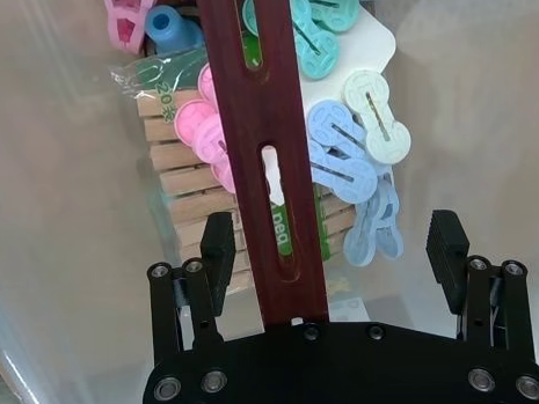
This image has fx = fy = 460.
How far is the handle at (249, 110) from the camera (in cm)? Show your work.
Physical size: about 2.0 cm
Opposite edges: (220, 116), (302, 100)
Size in pixels = sqrt((302 - 220)^2 + (116 - 100)^2) = 84 px
Depth = focal length * physical size / size in pixels = 460 * 2.0 / 84 = 11.0 cm
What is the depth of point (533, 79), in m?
0.28
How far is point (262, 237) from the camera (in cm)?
12.4
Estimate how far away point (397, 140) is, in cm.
24.4
